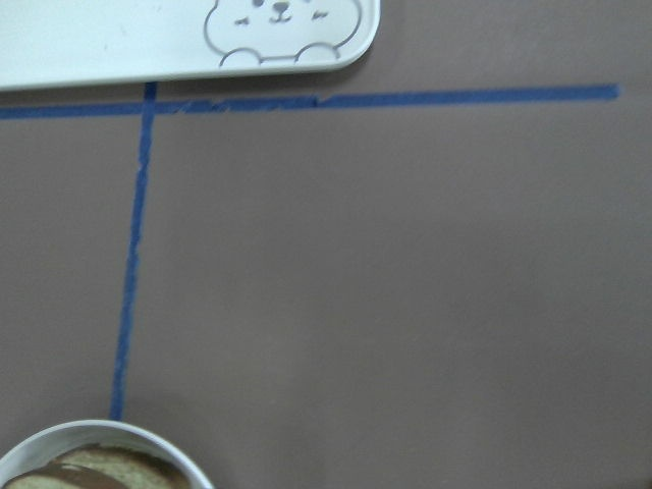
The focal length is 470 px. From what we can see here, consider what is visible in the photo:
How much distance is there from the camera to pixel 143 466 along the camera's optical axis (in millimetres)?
290

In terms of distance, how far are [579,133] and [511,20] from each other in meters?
0.09

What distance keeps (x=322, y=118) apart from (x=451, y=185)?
101mm

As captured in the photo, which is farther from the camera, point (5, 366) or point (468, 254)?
point (5, 366)

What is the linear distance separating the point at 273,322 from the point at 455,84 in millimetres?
203

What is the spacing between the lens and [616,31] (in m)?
0.31

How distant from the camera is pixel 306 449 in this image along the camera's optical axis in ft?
1.00

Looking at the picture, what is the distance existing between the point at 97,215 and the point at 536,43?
0.33 meters

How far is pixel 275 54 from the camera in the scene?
33.8 centimetres

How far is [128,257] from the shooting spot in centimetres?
34.1

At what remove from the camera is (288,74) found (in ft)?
1.11

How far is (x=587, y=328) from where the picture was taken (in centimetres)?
28.7

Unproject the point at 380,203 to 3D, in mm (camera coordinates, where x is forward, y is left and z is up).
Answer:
(317, -36, 27)

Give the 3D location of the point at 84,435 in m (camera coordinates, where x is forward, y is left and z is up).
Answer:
(0.305, 0.158, -0.125)

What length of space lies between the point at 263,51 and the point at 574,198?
234mm

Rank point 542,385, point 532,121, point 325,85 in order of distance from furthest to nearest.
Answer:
point 325,85 → point 532,121 → point 542,385

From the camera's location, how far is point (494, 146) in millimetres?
310

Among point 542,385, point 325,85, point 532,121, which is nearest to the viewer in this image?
point 542,385

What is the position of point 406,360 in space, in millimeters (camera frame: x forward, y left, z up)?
(301, -51, -75)

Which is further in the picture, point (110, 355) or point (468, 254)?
point (110, 355)

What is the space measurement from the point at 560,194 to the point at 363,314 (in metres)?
0.15

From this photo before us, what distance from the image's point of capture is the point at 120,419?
32.6 centimetres
